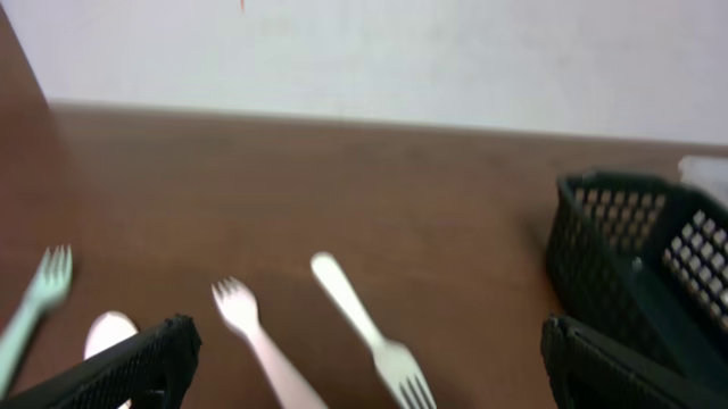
How far forward must the end effector still travel before its fingertips draw level with the white plastic handle near (330, 274)? Reply in plain English.
Answer:
Ignoring sideways offset, the white plastic handle near (330, 274) is ahead of the fingertips along the gripper's pointing direction by 196 mm.
What distance is the black basket near (638, 250) from the robot's fingertips? Reply in plain English.
Answer:
The straight-line distance between the gripper tips and the black basket near (638, 250) is 365 mm.
Compared with the jaws, is the white plastic fork near (236, 302) on the left or the right? Reply in plain English.
Answer:
To grasp the white plastic fork near (236, 302), the jaws have to slide left.
